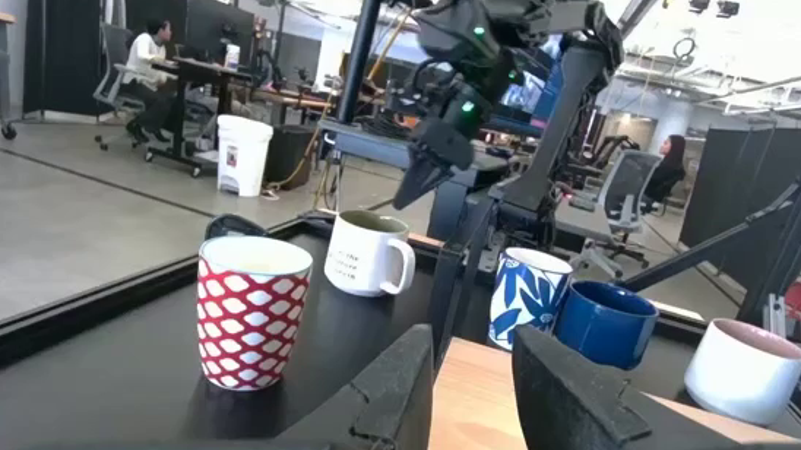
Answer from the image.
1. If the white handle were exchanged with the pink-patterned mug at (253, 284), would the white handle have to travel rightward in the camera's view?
no
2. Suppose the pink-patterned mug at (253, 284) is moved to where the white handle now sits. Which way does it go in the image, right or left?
right
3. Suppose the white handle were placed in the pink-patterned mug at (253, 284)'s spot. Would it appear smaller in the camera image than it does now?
no
